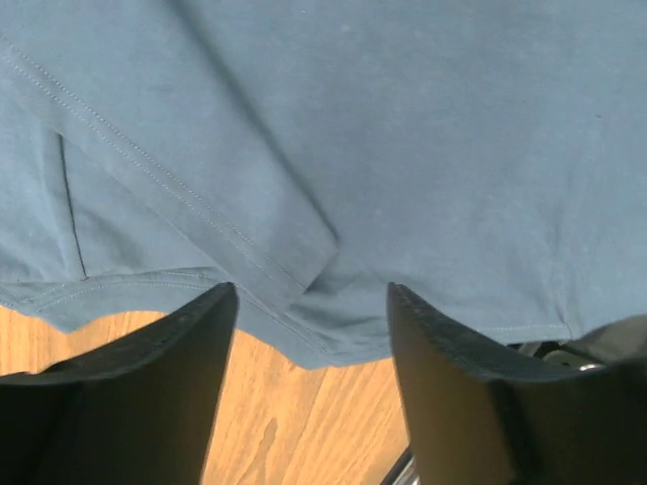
Report the distance the shirt at pixel 404,121 lies ahead of the fingertips along the gripper's heading. Tell me briefly.
Answer:
It's 0.084 m.
right shift needed to reach the shirt at pixel 404,121? Reply YES or NO.
Answer:
YES
